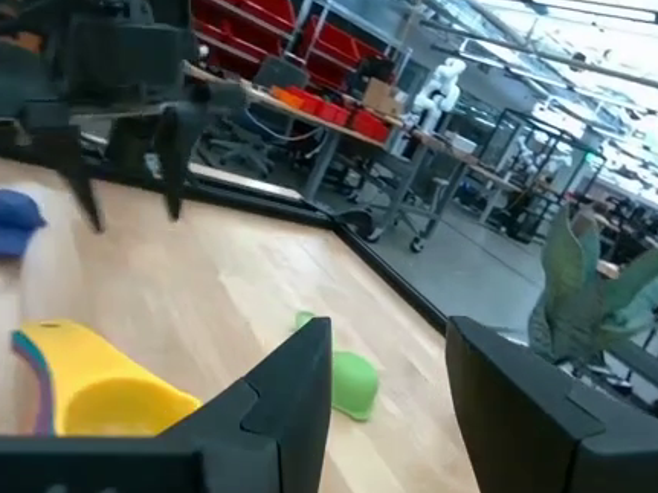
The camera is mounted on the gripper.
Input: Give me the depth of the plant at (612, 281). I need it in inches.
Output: 17.6in
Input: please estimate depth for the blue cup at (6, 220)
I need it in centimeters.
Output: 44.6cm
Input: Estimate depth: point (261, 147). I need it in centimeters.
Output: 441.1cm
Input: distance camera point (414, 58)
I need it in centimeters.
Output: 530.1cm
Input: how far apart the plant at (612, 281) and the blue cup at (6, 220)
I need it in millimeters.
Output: 554mm
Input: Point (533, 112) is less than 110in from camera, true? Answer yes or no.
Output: no
